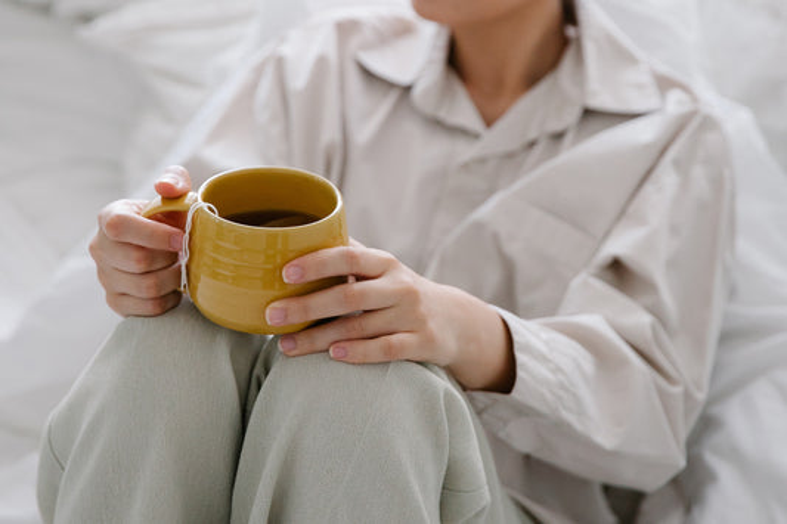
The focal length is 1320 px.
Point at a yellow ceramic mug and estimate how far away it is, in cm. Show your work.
Pixel: (254, 239)
Opposite edges: (192, 300), (321, 177)
Apparent size = √((321 − 192)² + (300 − 177)²) = 178 px
Physical size ≈ 11.0 cm
Distance from the camera = focal length × physical size / apparent size = 1320 × 11.0 / 178 = 81.6 cm
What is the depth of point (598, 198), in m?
1.087
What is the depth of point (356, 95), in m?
1.170
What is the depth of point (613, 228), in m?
1.091
